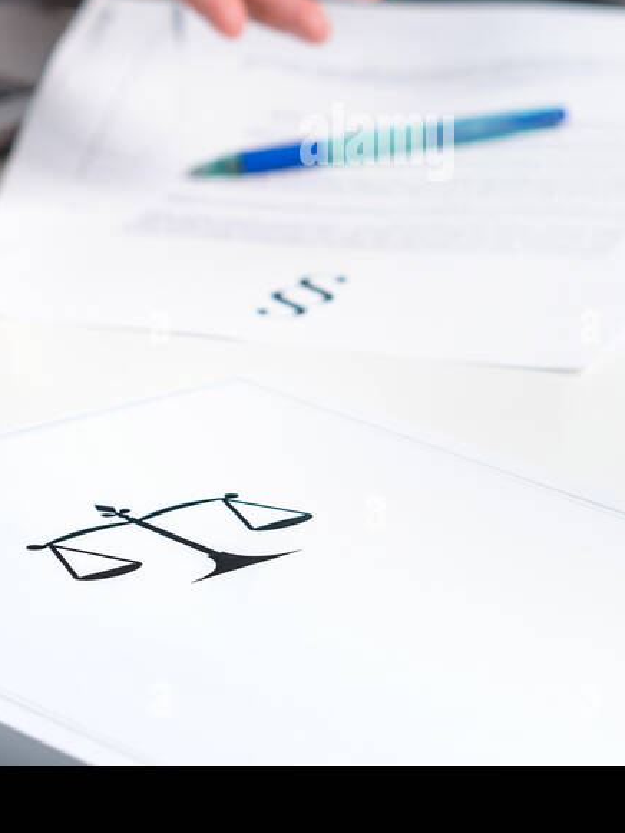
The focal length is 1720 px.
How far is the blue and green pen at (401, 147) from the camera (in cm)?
68.8
